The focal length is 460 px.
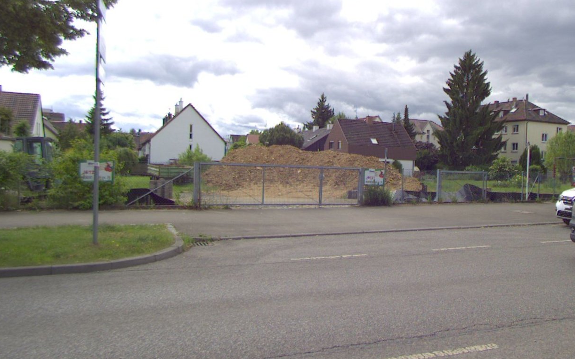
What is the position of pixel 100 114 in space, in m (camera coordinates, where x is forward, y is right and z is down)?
(72.45, -27.90, -9.45)

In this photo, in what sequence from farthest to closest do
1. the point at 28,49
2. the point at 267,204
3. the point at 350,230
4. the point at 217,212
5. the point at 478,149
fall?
1. the point at 478,149
2. the point at 267,204
3. the point at 217,212
4. the point at 350,230
5. the point at 28,49

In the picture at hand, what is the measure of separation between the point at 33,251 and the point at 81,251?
0.63 m

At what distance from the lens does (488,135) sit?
229 ft

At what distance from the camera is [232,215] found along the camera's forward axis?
12.6m

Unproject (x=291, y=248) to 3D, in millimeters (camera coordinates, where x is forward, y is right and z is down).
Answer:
(8800, 86, 1243)

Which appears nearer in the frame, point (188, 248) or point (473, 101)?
point (188, 248)

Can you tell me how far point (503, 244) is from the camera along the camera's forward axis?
358 inches

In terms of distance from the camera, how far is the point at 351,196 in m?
19.8

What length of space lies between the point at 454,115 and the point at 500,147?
12091mm

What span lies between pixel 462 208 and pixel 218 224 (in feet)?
28.0

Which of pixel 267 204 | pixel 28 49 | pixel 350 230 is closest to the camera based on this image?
pixel 28 49

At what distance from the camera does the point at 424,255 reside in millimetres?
8089

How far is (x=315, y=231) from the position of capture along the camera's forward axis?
10743 mm

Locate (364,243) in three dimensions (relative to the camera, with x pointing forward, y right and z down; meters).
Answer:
(9.38, 1.58, 1.24)

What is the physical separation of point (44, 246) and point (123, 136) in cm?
6422

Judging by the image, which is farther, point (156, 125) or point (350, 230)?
point (156, 125)

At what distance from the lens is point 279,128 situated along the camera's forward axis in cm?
7682

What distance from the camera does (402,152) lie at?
218ft

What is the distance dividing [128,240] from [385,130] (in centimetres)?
6221

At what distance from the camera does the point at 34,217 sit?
11.1 metres

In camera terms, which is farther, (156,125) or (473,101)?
(473,101)

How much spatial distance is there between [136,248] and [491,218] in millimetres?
9972
